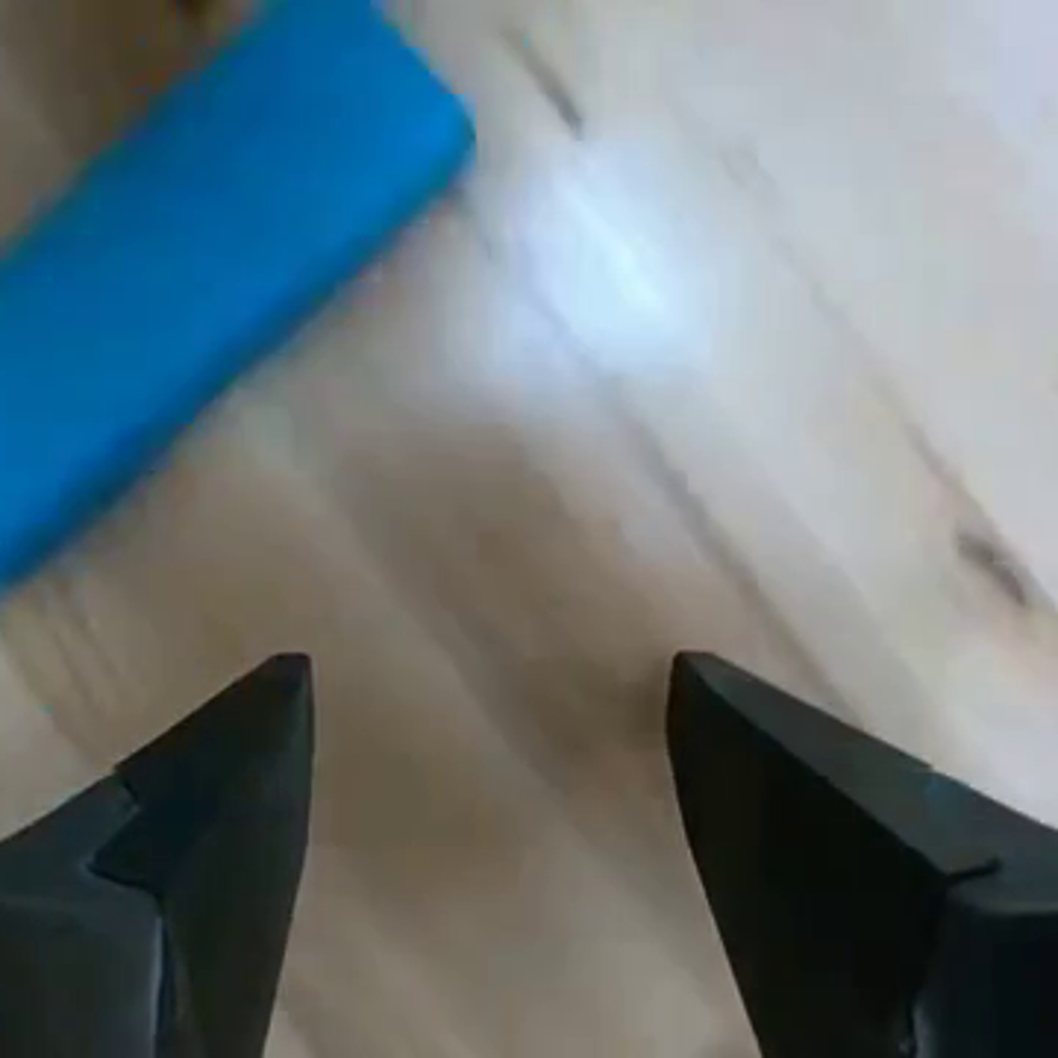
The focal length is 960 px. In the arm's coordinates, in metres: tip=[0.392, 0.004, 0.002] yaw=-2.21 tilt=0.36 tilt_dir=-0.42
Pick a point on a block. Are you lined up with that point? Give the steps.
Block: at (148, 280)
Going straight down, the gripper lands at: (485, 685)
Gap right in the picture ≈ -0.037 m
Gap up in the picture ≈ 0.046 m
Picture right, in the arm's axes = (cos(yaw), sin(yaw)) = (cos(-2.21), sin(-2.21)) = (-0.597, -0.803)
Picture up, in the arm's axes = (-sin(yaw), cos(yaw)) = (0.803, -0.597)
Move = gap right * picture right + gap up * picture up = -0.037 * (-0.597, -0.803) + 0.046 * (0.803, -0.597) = (0.059, 0.002) m
Goal = tip + move = (0.392, 0.004) + (0.059, 0.002) = (0.451, 0.006) m
Distance to move = sqrt(0.059^2 + 0.002^2) = 0.059 m
Lined up (within 0.02 m)? 0.059 >= 0.02, so no
